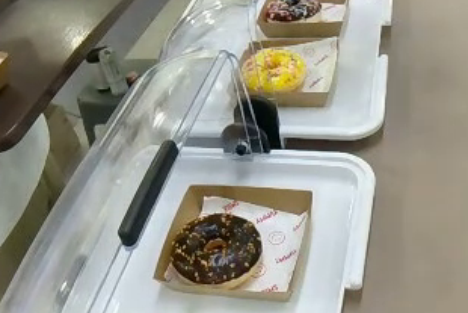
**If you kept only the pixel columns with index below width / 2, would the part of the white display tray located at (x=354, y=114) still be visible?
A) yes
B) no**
B

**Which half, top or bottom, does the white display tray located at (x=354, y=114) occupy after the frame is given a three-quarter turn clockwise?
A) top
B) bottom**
A

